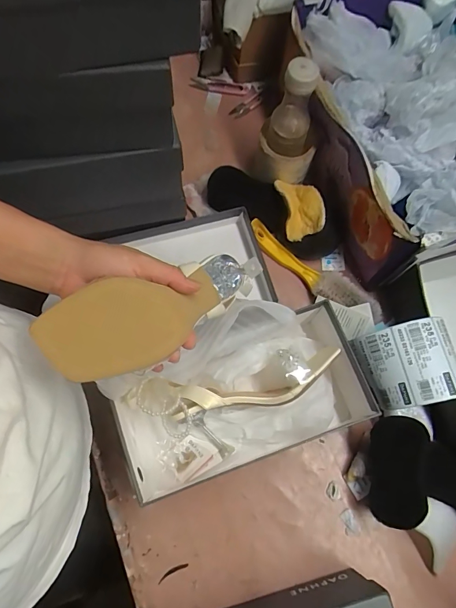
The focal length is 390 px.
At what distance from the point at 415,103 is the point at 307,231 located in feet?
0.66

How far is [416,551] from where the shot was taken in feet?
1.56

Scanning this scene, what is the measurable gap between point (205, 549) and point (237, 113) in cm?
69.9

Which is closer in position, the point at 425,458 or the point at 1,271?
the point at 1,271

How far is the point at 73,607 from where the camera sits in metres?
0.95

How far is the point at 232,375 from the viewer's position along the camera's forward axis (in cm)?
47.0

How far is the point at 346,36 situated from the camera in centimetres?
61.9

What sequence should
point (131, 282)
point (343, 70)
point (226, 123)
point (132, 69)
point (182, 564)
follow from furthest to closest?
1. point (226, 123)
2. point (343, 70)
3. point (182, 564)
4. point (132, 69)
5. point (131, 282)

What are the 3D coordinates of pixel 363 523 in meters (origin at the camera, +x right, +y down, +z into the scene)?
(0.177, 0.288, 0.483)

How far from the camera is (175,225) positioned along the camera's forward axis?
0.60m

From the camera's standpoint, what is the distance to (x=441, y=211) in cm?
51.5

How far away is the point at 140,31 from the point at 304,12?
0.41 metres

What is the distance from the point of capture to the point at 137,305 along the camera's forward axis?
1.018ft

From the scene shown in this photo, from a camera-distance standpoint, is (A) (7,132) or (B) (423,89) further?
(B) (423,89)

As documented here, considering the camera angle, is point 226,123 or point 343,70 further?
point 226,123

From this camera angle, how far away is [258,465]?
500 mm

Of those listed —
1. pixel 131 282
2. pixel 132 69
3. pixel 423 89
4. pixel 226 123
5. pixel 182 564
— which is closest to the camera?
pixel 131 282

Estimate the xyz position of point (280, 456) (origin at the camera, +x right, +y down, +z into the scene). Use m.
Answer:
(0.070, 0.205, 0.501)

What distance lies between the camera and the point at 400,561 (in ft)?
1.55

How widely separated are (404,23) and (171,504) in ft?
2.76

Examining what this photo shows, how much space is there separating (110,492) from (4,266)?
0.32 meters

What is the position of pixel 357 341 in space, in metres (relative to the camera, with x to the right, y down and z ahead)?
(0.173, 0.053, 0.521)

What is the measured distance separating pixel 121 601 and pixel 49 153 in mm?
1115
